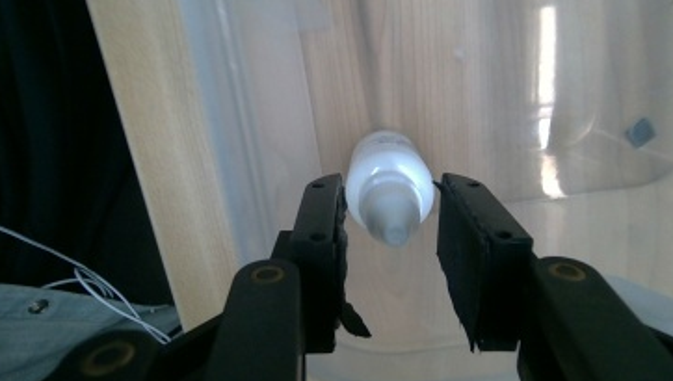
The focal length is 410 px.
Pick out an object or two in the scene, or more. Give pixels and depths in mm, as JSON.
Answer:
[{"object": "white bottle", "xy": [389, 186], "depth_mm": 101}]

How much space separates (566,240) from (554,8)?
0.109 m

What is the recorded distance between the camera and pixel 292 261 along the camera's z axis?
0.246 feet

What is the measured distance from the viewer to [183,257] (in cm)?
21.0

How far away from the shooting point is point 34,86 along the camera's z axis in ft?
0.680

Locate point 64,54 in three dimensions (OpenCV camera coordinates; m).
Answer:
(-0.139, -0.070, 0.212)

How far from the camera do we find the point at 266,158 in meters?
0.192

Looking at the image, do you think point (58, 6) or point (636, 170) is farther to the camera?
point (58, 6)

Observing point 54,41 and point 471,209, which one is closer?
point 471,209

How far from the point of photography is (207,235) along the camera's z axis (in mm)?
205

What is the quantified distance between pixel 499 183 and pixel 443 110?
1.74 inches

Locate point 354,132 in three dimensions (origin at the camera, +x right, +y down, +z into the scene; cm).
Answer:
(0.8, -2.7, 18.5)

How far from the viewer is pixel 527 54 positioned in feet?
0.556

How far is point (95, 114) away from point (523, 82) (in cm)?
23.0

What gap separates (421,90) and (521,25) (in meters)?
0.050

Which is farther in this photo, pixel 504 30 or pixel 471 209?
pixel 504 30

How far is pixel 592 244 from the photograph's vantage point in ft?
0.635

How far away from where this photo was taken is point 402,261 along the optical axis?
20.3 cm
